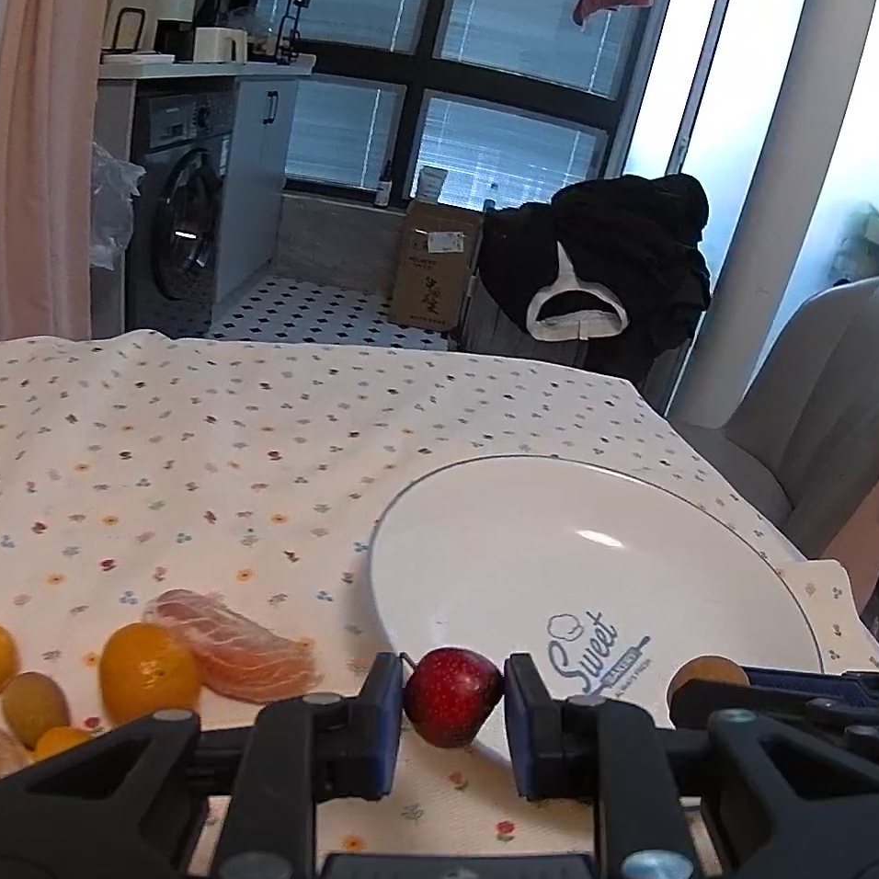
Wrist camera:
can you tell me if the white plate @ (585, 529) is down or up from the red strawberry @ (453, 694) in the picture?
up
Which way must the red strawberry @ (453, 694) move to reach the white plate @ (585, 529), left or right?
right
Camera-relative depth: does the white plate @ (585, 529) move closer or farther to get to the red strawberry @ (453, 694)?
closer
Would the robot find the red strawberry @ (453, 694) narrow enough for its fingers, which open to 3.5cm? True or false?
true
